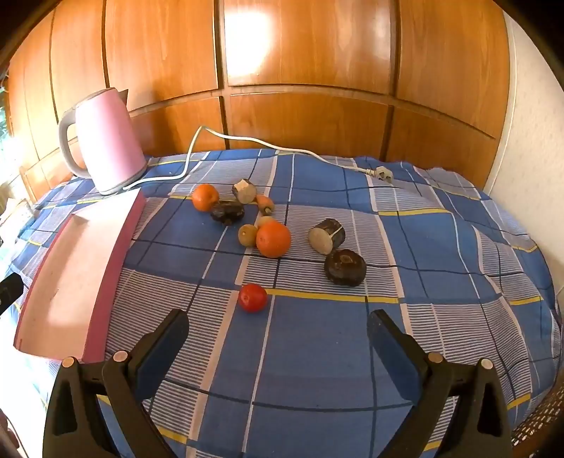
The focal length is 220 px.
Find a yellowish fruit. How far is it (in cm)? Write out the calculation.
Position in the image: (247, 235)
Edge pixels: (245, 247), (248, 224)
Apparent size = √((248 − 245)² + (247 − 224)²) = 23 px
Real size ≈ 2.7 cm
Depth = focal length × real size / apparent size = 220 × 2.7 / 23 = 25.8 cm
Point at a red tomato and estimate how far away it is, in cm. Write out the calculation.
Position in the image: (252, 298)
Edge pixels: (237, 298), (268, 298)
Apparent size = 268 − 237 = 31 px
Real size ≈ 2.7 cm
Depth = focal length × real size / apparent size = 220 × 2.7 / 31 = 19.2 cm
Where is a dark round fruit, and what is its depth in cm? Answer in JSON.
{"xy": [344, 267], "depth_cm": 20.5}
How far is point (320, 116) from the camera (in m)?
0.416
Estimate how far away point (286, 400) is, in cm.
13.1
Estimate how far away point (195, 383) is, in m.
0.137
